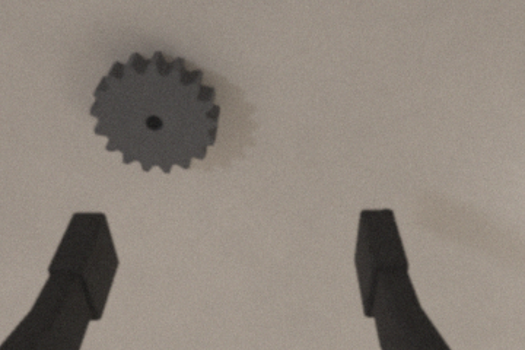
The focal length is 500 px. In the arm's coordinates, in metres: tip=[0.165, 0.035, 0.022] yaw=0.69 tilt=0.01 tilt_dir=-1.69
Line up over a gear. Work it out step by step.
Gear: pixel (164, 99)
Going straight down, the gripper lands at: (247, 90)
Error right in the picture ≈ -0.029 m
Error up in the picture ≈ 0.003 m
Picture right, in the arm's axes = (cos(yaw), sin(yaw)) = (cos(0.69), sin(0.69)) = (0.771, 0.637)
Picture up, in the arm's axes = (-sin(yaw), cos(yaw)) = (-0.637, 0.771)
Move = error right * picture right + error up * picture up = -0.029 * (0.771, 0.637) + 0.003 * (-0.637, 0.771) = (-0.024, -0.016) m
Target = tip + move = (0.165, 0.035) + (-0.024, -0.016) = (0.141, 0.019) m
Length of the move = sqrt((-0.024)^2 + (-0.016)^2) = 0.029 m
Already lined up (within 0.02 m)? 0.029 >= 0.02, so no
